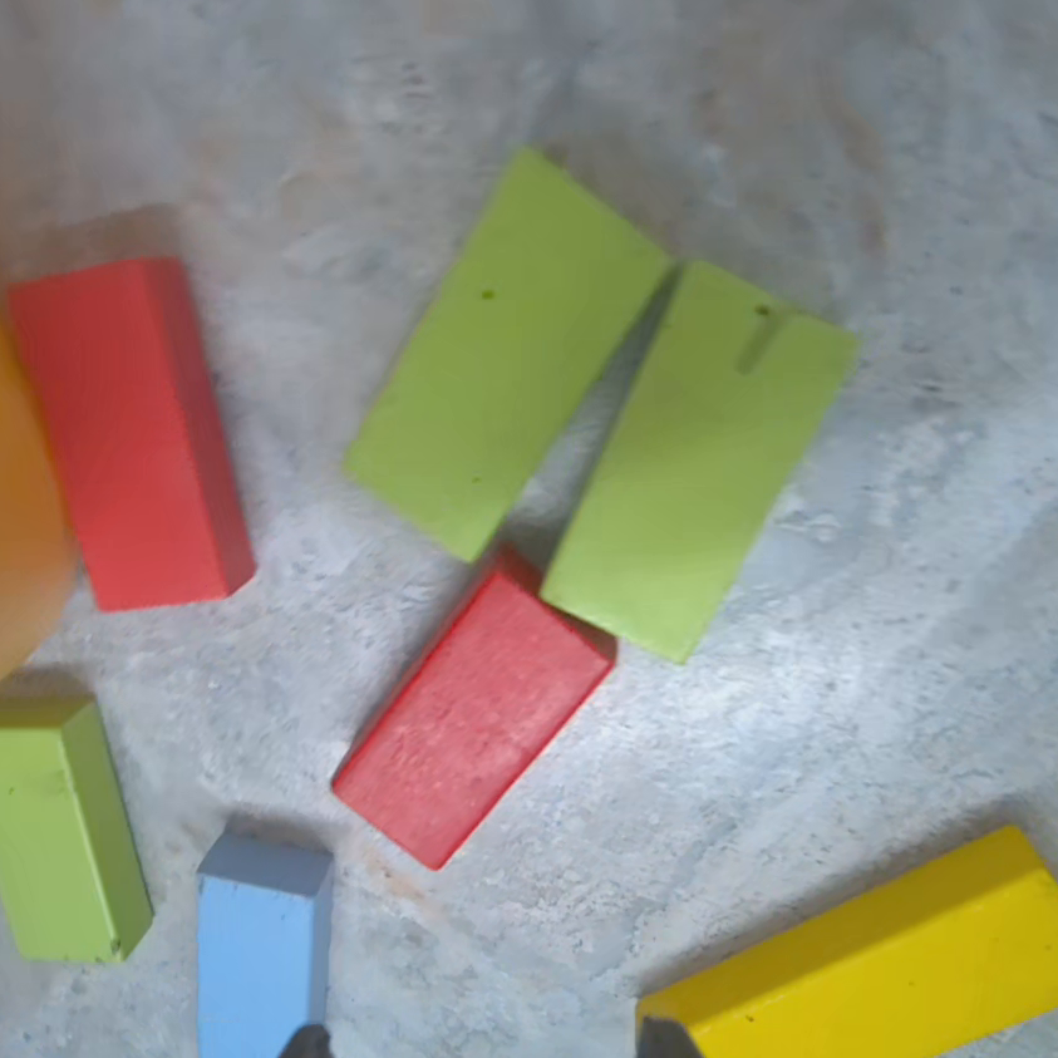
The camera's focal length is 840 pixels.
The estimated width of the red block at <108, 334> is 3 centimeters.
